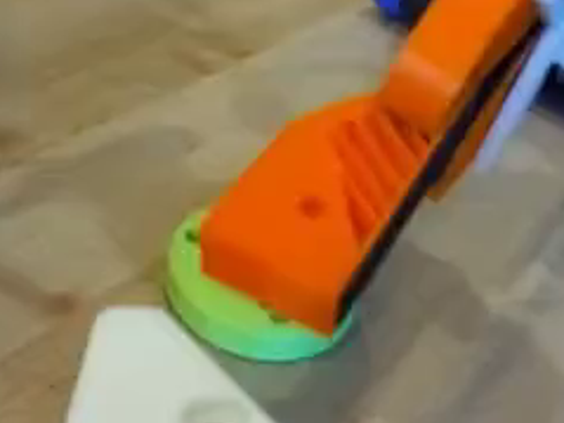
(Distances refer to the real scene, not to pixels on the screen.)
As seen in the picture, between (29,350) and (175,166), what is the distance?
0.478ft

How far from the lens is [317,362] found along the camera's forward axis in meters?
0.373

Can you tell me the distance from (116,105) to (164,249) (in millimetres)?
121

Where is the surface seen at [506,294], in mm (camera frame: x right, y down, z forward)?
(116, 43, 438)

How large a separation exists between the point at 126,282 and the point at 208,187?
85mm

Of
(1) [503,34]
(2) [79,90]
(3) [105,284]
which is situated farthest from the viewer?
(2) [79,90]

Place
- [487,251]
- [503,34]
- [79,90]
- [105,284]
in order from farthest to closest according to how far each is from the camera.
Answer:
[79,90] > [487,251] > [105,284] > [503,34]

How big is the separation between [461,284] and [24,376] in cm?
21.7

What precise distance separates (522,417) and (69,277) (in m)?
0.208

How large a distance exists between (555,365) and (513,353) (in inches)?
0.85

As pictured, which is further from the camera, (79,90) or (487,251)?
(79,90)

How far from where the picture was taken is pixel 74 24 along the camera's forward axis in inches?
21.69

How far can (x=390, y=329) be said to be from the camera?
1.308 ft

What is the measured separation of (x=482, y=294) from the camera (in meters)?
0.433

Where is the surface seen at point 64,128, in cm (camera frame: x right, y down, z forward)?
(-11.5, -4.4, 46.4)

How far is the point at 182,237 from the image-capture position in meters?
0.388

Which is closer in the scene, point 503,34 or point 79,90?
point 503,34

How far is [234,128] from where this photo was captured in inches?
19.72

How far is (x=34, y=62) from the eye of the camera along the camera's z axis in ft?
1.662

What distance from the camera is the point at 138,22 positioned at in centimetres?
57.2

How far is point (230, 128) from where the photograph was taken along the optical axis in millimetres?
499

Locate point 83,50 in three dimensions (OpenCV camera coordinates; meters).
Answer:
(-0.120, -0.098, 0.530)
